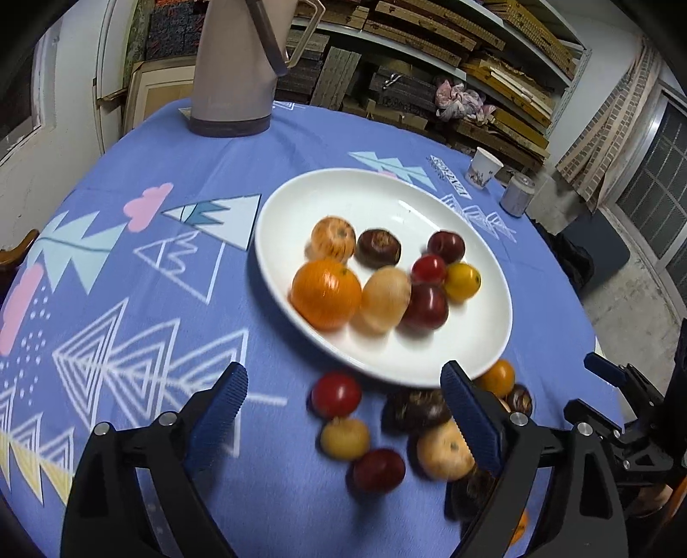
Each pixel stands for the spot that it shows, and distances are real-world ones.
The straight-line distance between point (241, 300) and point (195, 430) is 0.136 meters.
The distance from the camera to point (195, 430) is 0.066 meters.
Between point (241, 300) and point (276, 73), the one closer to the camera is point (241, 300).
